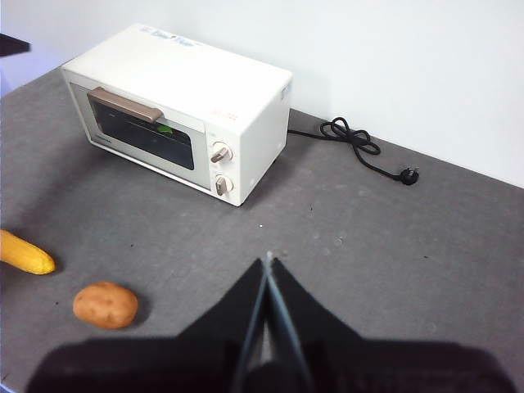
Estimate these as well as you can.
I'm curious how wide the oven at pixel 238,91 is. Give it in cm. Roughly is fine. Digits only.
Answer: 27
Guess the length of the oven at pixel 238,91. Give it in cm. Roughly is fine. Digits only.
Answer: 42
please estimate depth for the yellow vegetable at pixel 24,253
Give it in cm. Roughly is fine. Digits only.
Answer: 58
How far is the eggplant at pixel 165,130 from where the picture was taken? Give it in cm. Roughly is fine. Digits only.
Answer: 64
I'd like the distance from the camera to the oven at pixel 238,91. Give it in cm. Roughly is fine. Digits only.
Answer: 63
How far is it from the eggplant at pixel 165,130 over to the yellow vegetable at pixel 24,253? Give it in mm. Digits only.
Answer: 294
